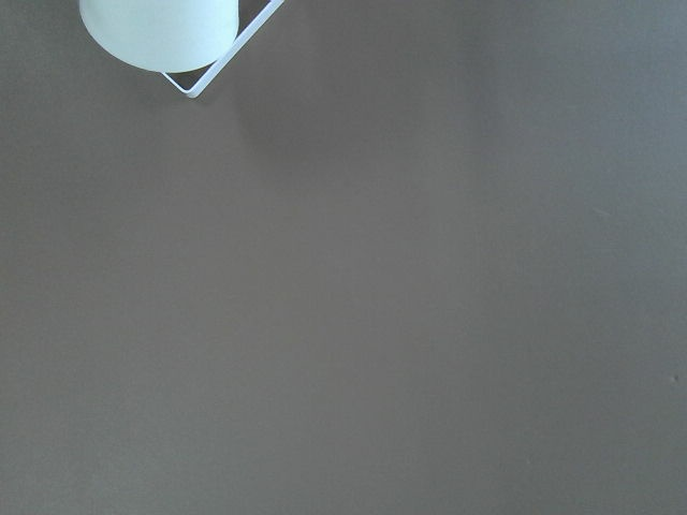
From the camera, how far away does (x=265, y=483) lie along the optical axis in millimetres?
357

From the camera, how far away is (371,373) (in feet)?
1.17

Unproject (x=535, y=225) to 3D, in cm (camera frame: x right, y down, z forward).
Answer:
(13.6, -2.5, 35.5)

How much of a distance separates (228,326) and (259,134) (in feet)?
0.44

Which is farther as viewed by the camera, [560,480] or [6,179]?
[560,480]

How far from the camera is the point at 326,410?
356mm

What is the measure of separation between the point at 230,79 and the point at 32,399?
25.9 centimetres

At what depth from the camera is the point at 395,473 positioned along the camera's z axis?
14.26 inches

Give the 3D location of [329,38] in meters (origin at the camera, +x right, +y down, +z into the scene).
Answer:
(-0.010, -0.150, 0.337)

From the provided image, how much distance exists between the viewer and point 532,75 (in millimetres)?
347

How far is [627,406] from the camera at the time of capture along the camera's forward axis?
0.37m

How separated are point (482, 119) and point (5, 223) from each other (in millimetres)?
332

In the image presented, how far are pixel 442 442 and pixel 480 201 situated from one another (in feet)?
0.58

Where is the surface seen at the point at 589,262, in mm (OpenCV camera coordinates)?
(177, 1, 359)

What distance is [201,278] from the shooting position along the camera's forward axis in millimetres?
345

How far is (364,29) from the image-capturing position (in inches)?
13.32

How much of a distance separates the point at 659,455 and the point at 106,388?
407 mm

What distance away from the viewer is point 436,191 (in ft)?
1.15

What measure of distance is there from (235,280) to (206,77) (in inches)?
5.42

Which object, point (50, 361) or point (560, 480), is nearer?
point (50, 361)
